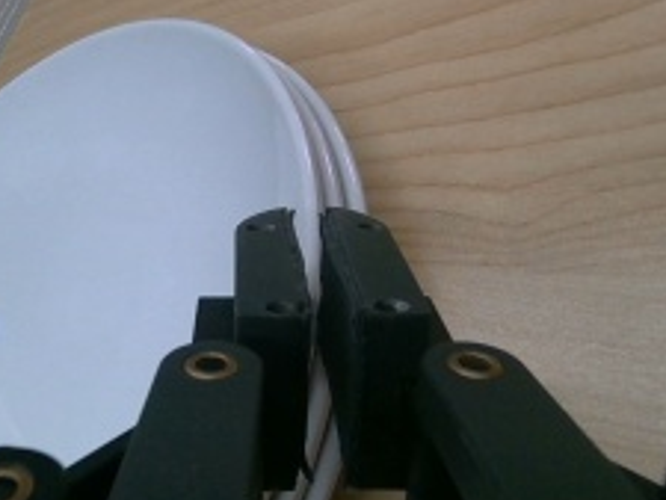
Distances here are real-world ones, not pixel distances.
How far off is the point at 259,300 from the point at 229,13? Approximately 0.170 meters
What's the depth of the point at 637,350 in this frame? Approximately 0.114 meters
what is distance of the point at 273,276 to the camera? Approximately 0.084 meters
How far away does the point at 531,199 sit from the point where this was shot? Approximately 0.135 meters
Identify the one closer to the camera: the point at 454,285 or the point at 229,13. The point at 454,285
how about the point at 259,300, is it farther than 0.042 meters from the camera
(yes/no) Yes
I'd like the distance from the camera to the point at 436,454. Approximately 0.073 meters
